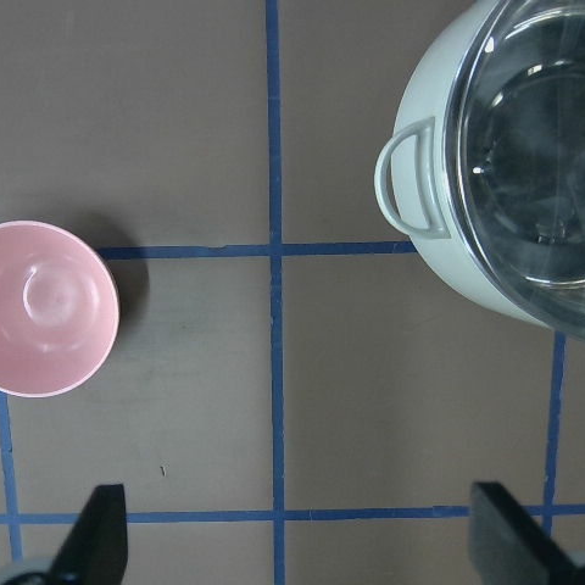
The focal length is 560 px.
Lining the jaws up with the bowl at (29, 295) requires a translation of 19.6 cm to the left and 2.4 cm up.
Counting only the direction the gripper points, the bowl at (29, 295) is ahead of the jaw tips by 31.3 cm.
